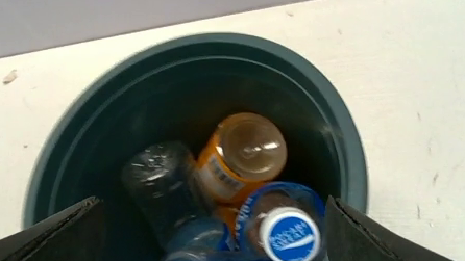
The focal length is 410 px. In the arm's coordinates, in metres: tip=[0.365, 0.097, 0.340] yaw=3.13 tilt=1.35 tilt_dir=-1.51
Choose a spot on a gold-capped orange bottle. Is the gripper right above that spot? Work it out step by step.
Gold-capped orange bottle: pixel (244, 155)
Where the gripper would land: (264, 254)
Gap right in the image ≈ -0.032 m
Gap up in the image ≈ 0.101 m
Image right, in the arm's axes = (cos(yaw), sin(yaw)) = (cos(3.13), sin(3.13)) = (-1.000, 0.012)
Image up, in the arm's axes = (-sin(yaw), cos(yaw)) = (-0.012, -1.000)
Move = gap right * image right + gap up * image up = -0.032 * (-1.000, 0.012) + 0.101 * (-0.012, -1.000) = (0.031, -0.101) m
Target = tip + move = (0.365, 0.097) + (0.031, -0.101) = (0.396, -0.004) m
Length of the move = sqrt(0.031^2 + (-0.101)^2) = 0.106 m
Lined up (within 0.02 m)? 0.106 >= 0.02, so no
